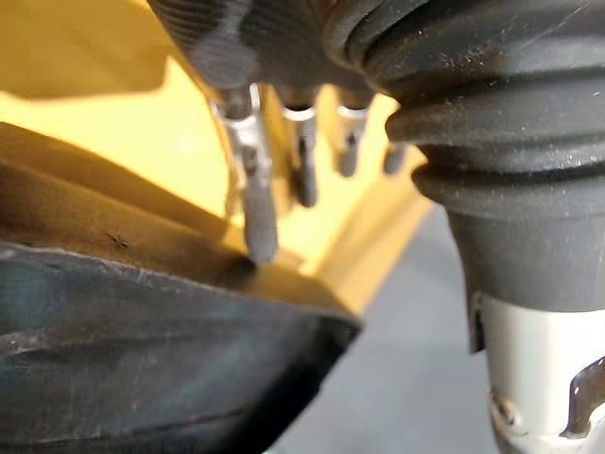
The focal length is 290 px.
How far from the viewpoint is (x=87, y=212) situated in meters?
0.09

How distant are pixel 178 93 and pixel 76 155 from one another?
1.46 inches

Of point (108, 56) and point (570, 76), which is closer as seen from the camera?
point (570, 76)

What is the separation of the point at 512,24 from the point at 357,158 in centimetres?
10.5

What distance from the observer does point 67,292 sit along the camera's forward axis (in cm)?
9.4

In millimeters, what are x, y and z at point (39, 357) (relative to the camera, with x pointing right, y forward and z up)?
(-115, 119, -52)

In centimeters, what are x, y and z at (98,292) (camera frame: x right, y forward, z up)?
(-7.5, 10.0, -2.0)

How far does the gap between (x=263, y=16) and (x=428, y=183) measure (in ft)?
0.17

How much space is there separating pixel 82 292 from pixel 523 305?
0.416 ft

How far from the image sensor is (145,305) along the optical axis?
0.377 feet

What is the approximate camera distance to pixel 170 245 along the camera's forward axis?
106 mm

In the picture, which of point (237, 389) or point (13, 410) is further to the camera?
point (237, 389)

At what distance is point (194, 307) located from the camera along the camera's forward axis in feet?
0.44

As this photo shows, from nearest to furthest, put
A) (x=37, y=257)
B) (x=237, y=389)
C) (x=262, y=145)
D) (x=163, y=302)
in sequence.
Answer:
(x=37, y=257) < (x=262, y=145) < (x=163, y=302) < (x=237, y=389)

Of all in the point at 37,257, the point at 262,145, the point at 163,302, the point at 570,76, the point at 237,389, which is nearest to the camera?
the point at 570,76

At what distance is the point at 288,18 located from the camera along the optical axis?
0.06 m

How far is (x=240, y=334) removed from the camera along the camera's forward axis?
164mm

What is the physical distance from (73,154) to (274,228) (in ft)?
0.22

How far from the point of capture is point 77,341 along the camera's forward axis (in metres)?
0.12

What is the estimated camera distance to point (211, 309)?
5.61 inches

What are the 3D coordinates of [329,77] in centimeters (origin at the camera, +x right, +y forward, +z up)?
(0.5, 8.2, 4.5)
